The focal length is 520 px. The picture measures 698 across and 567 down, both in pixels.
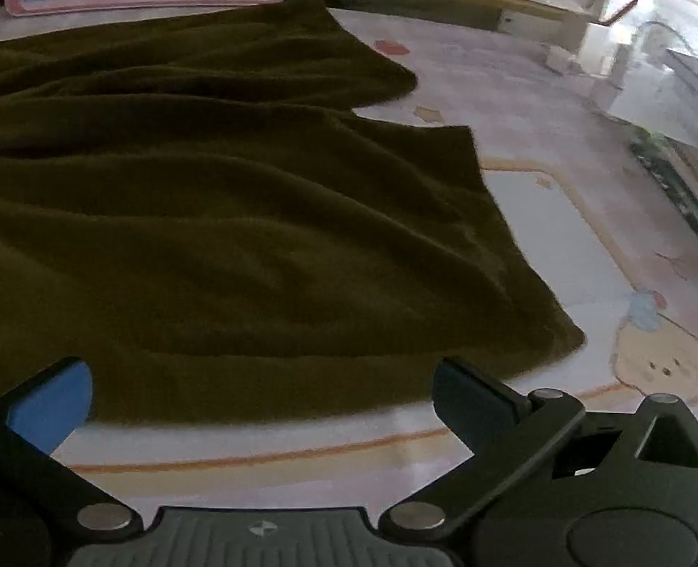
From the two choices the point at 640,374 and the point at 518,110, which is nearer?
the point at 640,374

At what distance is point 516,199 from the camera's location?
36.6 cm

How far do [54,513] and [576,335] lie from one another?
0.268 meters

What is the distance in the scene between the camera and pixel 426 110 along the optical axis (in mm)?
430

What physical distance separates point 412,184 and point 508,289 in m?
0.087

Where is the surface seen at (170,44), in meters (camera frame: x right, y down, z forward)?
(-0.135, -0.187, 0.369)

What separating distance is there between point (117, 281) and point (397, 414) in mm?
142

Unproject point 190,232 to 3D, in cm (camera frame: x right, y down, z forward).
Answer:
(-7.8, -2.5, 25.4)

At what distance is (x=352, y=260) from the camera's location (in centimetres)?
27.7

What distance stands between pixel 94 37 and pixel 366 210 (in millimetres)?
321

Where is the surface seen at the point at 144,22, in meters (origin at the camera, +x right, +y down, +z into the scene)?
(-0.190, -0.249, 0.438)

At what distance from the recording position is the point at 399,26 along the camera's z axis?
0.564m

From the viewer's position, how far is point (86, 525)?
5.3 centimetres

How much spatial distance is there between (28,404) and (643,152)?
21.70 inches

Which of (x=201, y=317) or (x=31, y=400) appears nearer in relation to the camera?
(x=31, y=400)

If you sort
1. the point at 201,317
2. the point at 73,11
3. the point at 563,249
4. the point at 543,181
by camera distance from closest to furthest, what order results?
1. the point at 201,317
2. the point at 563,249
3. the point at 543,181
4. the point at 73,11

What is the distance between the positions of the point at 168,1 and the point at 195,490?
506mm

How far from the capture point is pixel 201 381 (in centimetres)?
20.9

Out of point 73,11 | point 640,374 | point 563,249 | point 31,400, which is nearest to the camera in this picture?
point 31,400

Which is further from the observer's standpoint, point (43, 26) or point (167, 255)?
point (43, 26)

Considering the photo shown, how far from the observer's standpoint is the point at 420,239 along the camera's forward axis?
0.928 ft

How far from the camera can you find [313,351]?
235mm

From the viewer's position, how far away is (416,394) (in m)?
0.236
